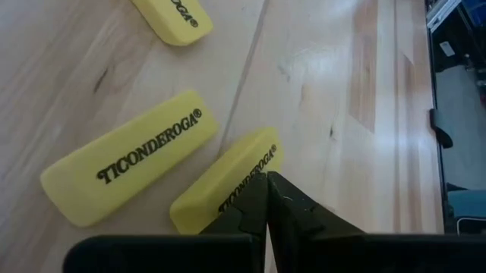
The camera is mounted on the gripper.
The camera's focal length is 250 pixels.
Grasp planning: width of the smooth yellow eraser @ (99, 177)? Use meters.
0.020 meters
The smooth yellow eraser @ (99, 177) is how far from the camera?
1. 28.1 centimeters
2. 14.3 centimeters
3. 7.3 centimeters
3.
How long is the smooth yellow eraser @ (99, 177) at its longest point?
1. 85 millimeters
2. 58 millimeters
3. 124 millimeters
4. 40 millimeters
2.
